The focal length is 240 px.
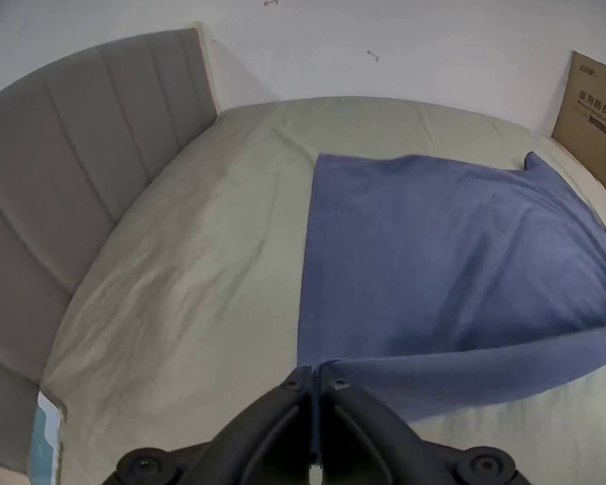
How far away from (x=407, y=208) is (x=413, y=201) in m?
0.020

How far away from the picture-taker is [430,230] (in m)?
0.291

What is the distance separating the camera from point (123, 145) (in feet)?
1.297

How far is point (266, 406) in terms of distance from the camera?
0.232 ft

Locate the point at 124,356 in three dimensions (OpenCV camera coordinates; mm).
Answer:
(-212, 125, 213)

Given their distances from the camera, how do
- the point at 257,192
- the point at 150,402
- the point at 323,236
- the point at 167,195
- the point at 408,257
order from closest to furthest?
1. the point at 150,402
2. the point at 408,257
3. the point at 323,236
4. the point at 257,192
5. the point at 167,195

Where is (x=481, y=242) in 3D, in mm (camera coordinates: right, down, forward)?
(238, -5, 268)

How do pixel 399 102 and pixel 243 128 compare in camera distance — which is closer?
pixel 243 128

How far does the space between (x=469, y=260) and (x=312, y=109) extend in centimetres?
64.1

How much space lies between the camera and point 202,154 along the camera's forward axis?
54.7 cm

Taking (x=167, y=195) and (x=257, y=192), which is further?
(x=167, y=195)

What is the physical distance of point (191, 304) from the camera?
0.833ft

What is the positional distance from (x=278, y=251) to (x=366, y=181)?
0.626ft

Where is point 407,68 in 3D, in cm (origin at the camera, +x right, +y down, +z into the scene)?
(35.9, -63.8, 68.3)

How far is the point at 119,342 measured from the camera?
22.5cm

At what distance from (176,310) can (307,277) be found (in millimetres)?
157

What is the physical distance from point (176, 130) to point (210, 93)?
0.908ft

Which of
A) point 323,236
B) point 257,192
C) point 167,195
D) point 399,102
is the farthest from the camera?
point 399,102

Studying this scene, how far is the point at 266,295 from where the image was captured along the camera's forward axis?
252mm

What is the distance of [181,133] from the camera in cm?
59.8

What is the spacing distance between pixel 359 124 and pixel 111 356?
66.9 centimetres

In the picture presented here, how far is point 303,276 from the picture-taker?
0.262m

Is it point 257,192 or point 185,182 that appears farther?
point 185,182
